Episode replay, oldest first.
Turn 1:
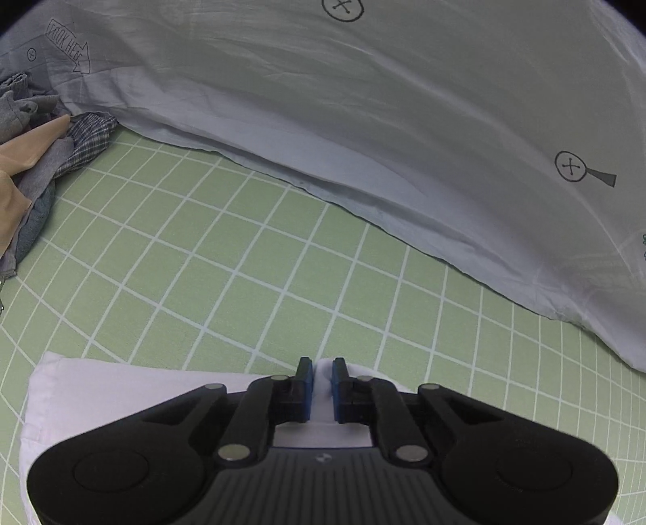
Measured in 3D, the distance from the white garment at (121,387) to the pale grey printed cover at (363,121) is 264 mm.
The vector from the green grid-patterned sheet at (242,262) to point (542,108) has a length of 246 mm.
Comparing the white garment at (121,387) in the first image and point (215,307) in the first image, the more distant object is point (215,307) in the first image.
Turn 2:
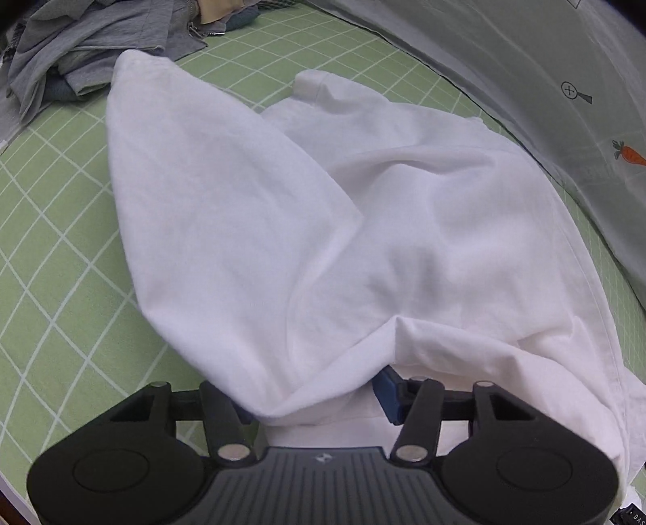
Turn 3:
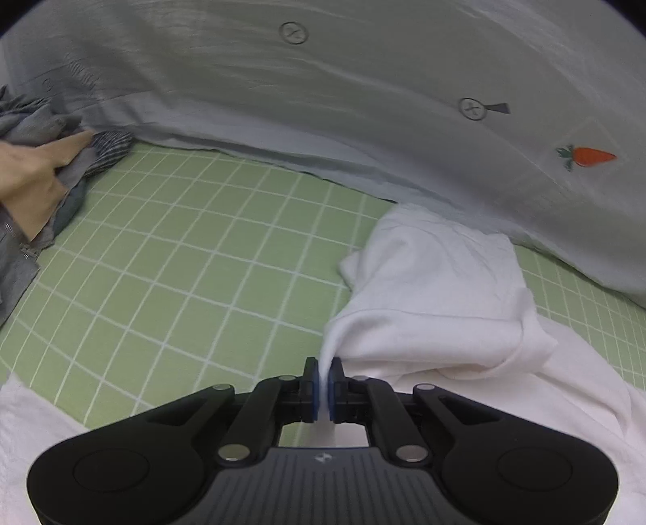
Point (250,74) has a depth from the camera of 262 mm.
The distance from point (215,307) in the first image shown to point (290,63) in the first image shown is 198 mm.
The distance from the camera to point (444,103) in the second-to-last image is 306 mm.
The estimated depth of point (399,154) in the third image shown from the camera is 300 mm.
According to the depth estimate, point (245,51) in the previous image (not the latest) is 245 mm from the camera.
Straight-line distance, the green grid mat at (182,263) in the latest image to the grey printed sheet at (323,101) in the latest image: 218 mm.
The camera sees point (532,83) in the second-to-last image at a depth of 273 mm.
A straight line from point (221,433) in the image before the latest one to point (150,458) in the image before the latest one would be 20 mm long.
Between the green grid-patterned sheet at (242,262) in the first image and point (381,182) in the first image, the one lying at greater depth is point (381,182) in the first image.
